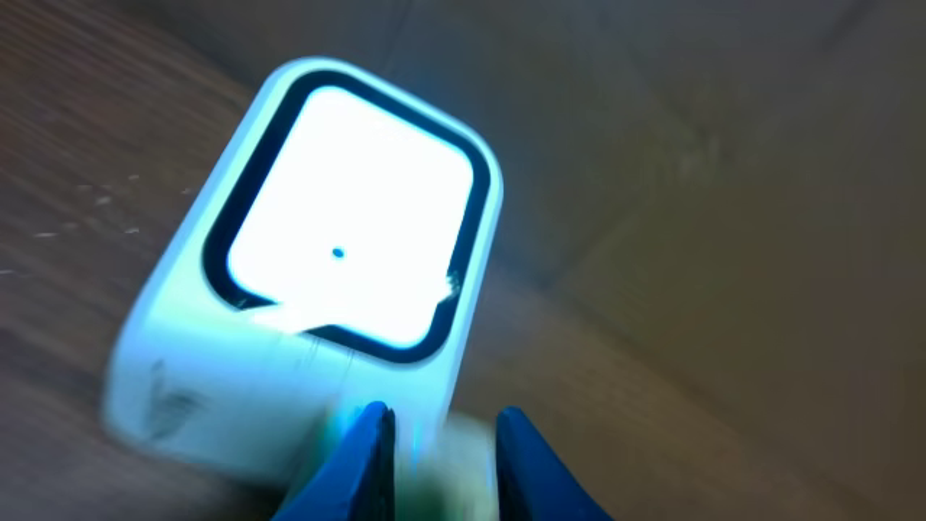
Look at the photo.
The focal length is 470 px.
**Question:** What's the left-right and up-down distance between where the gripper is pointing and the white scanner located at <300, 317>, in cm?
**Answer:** Move 4.3 cm to the left and 0.4 cm up.

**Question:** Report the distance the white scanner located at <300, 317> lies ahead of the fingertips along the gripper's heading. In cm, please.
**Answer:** Roughly 3.7 cm.

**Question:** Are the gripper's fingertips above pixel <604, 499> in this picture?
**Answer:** Yes.

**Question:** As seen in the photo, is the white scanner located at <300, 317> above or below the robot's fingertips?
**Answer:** The white scanner located at <300, 317> appears above the robot's fingertips in the photo.

